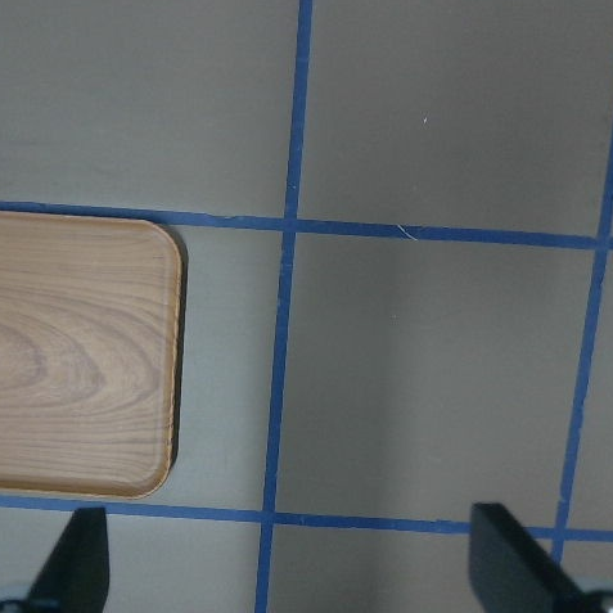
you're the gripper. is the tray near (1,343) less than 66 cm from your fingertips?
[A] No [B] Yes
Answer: B
